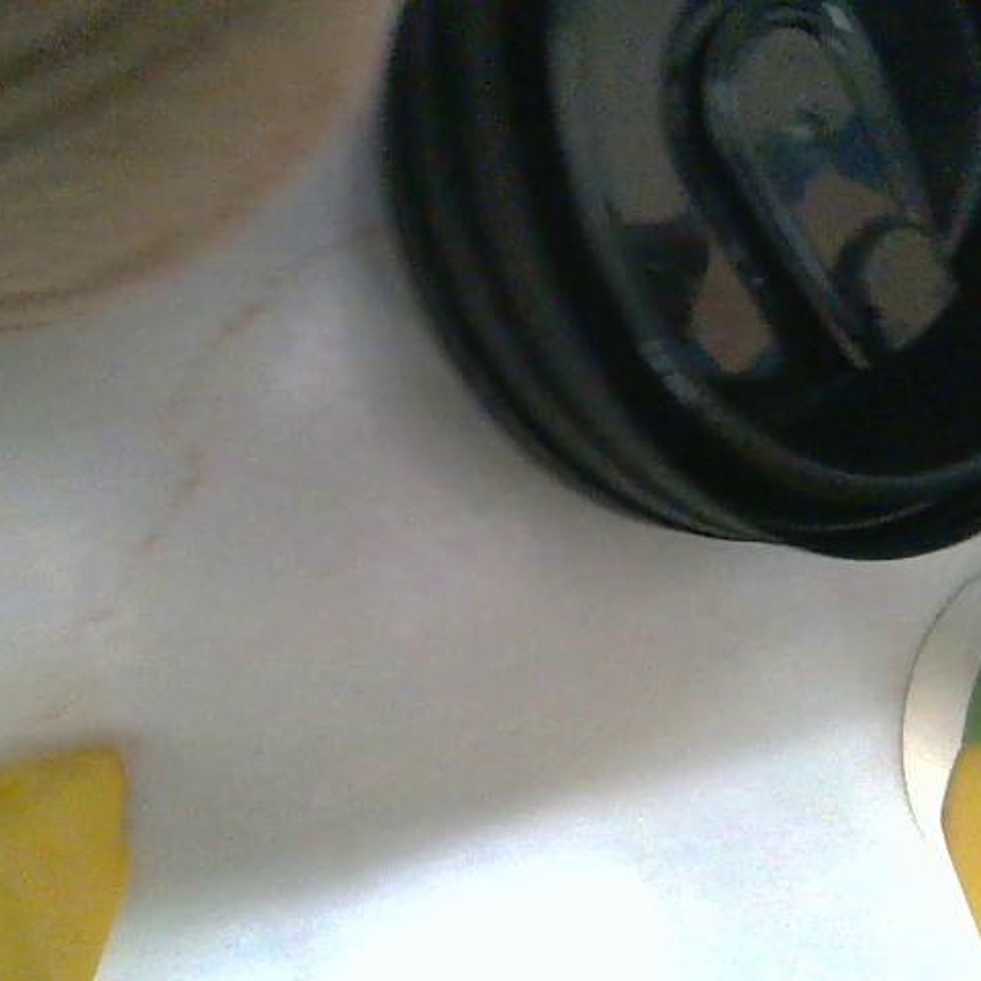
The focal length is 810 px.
<question>In this picture, the lid at (x=796, y=266) is left of the gripper or right?</question>
<answer>Right</answer>
<question>In the picture from the camera on the wrist, what's the up/down difference between the lid at (x=796, y=266) and the gripper's direction line?</question>
<answer>Up by 5.6 cm</answer>
